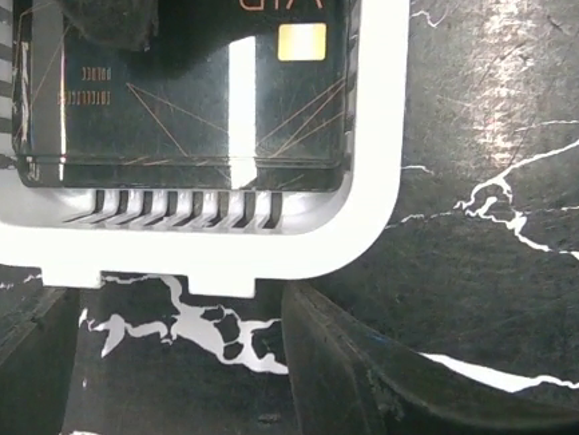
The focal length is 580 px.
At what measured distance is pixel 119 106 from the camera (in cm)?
14.0

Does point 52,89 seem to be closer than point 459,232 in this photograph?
Yes

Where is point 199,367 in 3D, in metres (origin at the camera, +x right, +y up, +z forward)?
(-0.026, -0.044, 0.167)

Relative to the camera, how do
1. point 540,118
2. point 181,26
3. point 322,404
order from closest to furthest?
1. point 322,404
2. point 181,26
3. point 540,118

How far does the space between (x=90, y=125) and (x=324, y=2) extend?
6.4 centimetres

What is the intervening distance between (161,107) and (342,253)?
0.187 ft

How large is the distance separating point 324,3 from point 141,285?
9.2cm

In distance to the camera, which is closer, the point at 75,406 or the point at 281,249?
the point at 281,249

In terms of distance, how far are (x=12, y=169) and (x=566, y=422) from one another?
0.13 meters

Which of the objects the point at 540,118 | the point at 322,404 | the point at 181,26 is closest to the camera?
the point at 322,404

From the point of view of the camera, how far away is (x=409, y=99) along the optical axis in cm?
16.0

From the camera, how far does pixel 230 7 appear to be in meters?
0.14

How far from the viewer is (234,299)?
0.17m

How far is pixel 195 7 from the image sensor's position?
0.14 meters

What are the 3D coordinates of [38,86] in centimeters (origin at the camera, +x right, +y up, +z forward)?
(-6.4, 3.4, 14.0)

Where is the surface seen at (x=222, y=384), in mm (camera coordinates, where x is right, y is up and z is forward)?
(-20, -49, 167)

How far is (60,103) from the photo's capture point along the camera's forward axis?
141mm

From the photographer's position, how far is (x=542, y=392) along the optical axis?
0.16m

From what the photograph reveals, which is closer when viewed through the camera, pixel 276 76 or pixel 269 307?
pixel 276 76

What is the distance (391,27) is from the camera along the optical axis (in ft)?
0.39

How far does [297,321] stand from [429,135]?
0.06 m

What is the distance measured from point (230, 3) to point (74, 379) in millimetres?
118

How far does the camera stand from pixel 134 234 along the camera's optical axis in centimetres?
12.3
